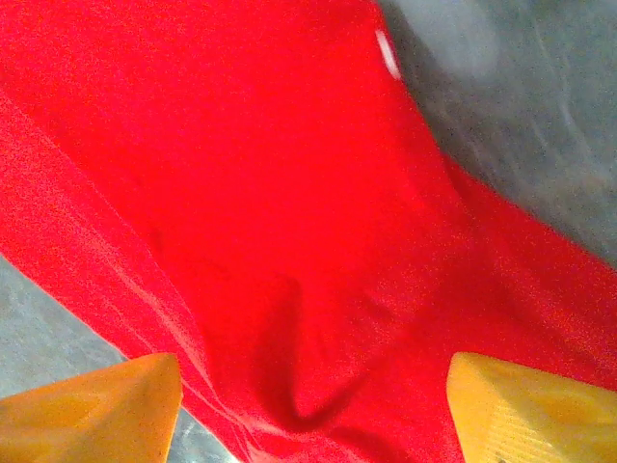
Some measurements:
[request] Need depth of the t-shirt seen at (289, 174) from the camera. Roughly is fine.
[reply] 12 cm.
[request] distance from camera to the spot at pixel (260, 113)? Roughly is fine.
[reply] 11 cm.
[request] Can you tell how far the spot at pixel (340, 252) is from the camera? Roughly is fine.
[reply] 12 cm.
[request] Depth reading at the spot at pixel (34, 114)? Roughly is fine.
[reply] 16 cm.
[request] Next, the distance between the t-shirt seen at (289, 174) and the spot at pixel (52, 141). Roughly is fine.
[reply] 12 cm.
[request] How far away does the spot at pixel (206, 53) sit from the point where this was shot? Roughly is fine.
[reply] 11 cm.
[request] Depth reading at the spot at pixel (322, 285)? Roughly is fine.
[reply] 13 cm.
[request] Determine whether the spot at pixel (86, 398) or the spot at pixel (52, 141) is closer to the camera.
[reply] The spot at pixel (86, 398).
